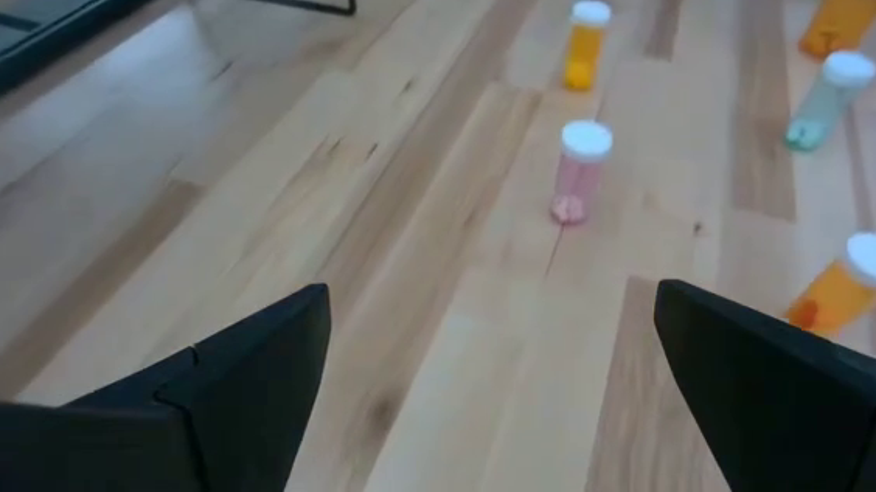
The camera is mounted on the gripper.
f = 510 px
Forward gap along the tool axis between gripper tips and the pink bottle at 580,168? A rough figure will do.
16 cm.
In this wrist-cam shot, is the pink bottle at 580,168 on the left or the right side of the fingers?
Right.
